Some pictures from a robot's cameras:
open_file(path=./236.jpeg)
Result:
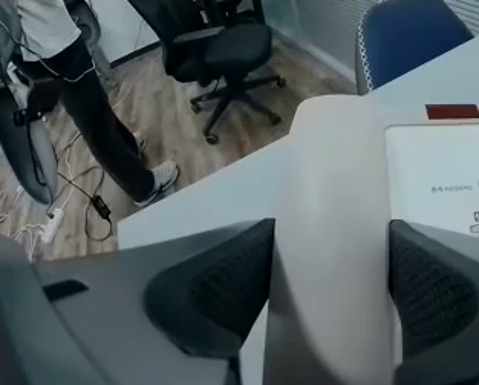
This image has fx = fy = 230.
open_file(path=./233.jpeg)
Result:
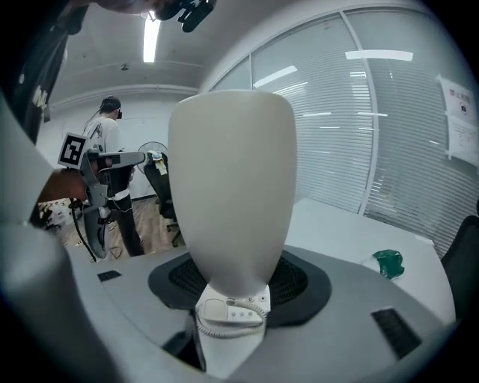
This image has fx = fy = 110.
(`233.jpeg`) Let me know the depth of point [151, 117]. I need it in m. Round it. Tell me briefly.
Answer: The camera's distance to point [151, 117] comes out to 2.4 meters.
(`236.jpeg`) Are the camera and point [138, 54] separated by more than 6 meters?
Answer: no
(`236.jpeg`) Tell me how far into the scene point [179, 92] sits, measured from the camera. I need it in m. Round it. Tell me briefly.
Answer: The camera is separated from point [179, 92] by 2.0 meters.
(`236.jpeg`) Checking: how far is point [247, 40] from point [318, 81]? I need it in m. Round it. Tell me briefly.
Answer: The distance from point [247, 40] to point [318, 81] is 0.7 meters.
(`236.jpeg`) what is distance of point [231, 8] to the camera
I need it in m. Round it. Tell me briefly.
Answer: In camera coordinates, point [231, 8] has a depth of 1.3 meters.
